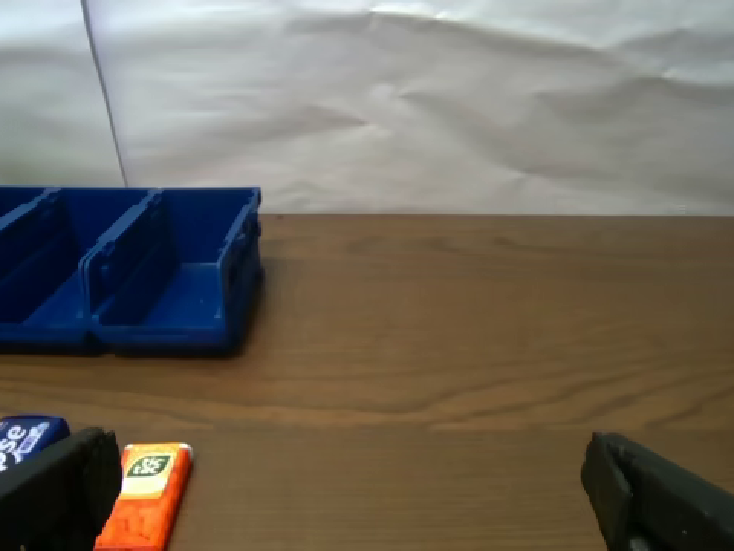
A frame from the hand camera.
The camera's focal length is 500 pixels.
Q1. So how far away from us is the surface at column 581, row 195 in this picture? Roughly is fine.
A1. Approximately 27 in.

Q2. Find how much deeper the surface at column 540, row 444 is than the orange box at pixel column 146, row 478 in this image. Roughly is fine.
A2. The gap is 2 in.

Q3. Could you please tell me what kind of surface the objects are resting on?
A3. They are resting on a brown surface with a wood grain pattern.

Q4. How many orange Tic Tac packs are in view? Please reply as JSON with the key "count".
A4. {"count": 1}

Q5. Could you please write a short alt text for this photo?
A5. A robot gripper's view of blue plastic bins and small packets on the left side of a table.

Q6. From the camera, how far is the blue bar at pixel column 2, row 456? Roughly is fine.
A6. It's roughly 10 in from the lens.

